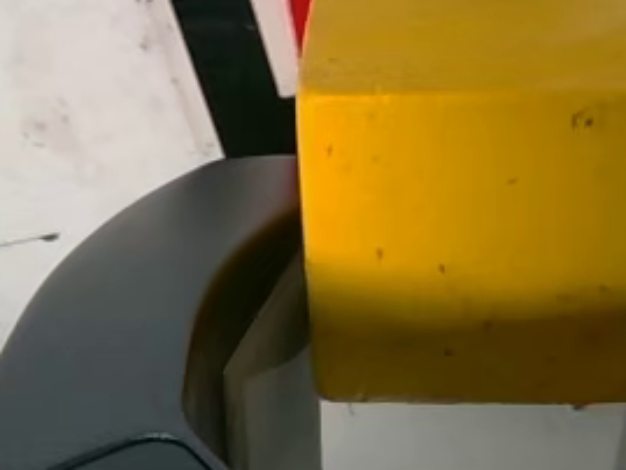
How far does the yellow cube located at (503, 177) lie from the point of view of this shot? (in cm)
roughly 8.8 centimeters
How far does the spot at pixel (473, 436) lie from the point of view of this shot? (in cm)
roughly 27.0 centimeters
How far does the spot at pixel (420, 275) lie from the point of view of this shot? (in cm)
roughly 9.4 centimeters
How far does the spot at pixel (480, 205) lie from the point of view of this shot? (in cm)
roughly 9.0 centimeters
